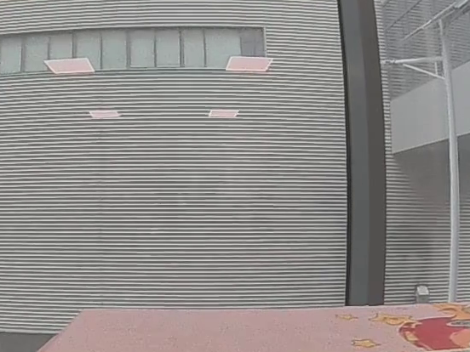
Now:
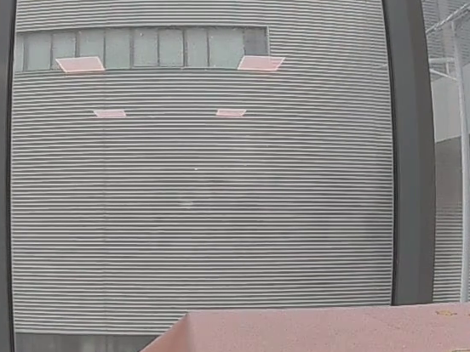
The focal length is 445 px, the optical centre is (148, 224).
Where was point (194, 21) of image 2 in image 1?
[148, 23]
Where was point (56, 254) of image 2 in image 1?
[14, 251]
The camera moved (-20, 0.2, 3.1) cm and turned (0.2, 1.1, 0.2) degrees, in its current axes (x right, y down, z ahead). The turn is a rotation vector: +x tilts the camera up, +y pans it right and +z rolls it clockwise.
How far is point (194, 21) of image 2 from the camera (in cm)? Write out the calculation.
Match in image 1: (148, 23)
Lens distortion: too large to triangulate
Depth ~ 152.7 cm
